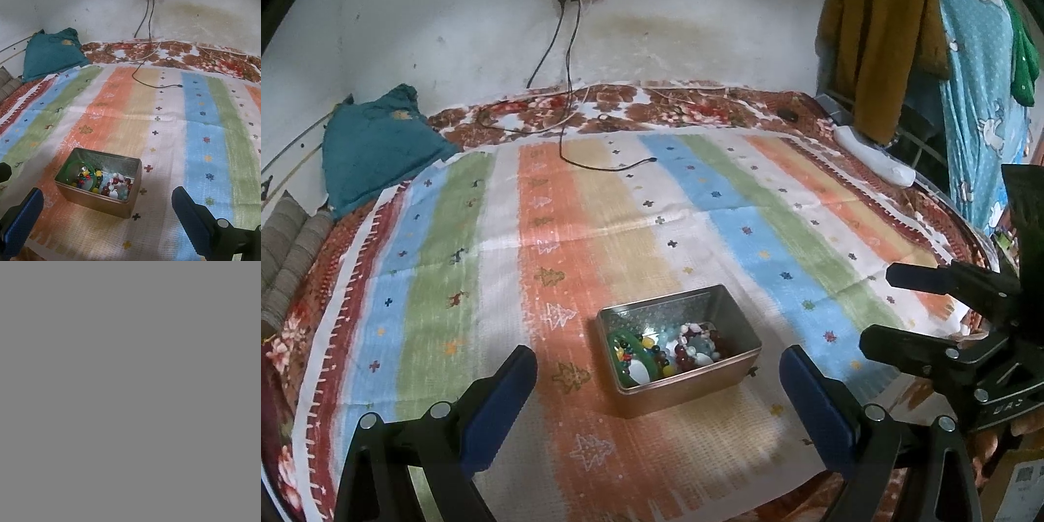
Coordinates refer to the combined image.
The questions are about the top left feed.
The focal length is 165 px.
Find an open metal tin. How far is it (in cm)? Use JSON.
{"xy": [135, 182], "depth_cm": 26.3}
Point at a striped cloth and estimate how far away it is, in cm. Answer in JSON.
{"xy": [199, 142], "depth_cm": 37.4}
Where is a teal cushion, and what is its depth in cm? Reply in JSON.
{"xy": [52, 53], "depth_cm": 85.6}
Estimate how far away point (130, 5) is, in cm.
76.6
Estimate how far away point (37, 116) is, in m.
0.556
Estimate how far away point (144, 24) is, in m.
0.847
